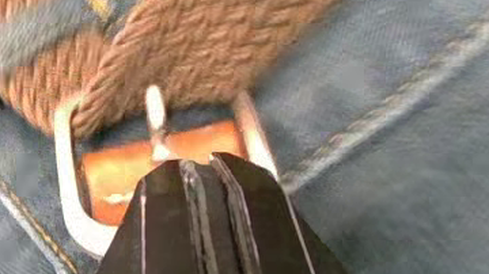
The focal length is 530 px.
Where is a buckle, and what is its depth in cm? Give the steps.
Location: (109, 172)
Edge pixels: (60, 186), (257, 115)
Size in pixels = sqrt((257 - 60)^2 + (186 - 115)^2) = 209 px
True size ≈ 4.0 cm
Depth = focal length * true size / size in pixels = 530 * 4.0 / 209 = 10.1 cm
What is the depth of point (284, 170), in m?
0.105
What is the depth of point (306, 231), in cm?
6.9
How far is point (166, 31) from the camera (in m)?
0.102
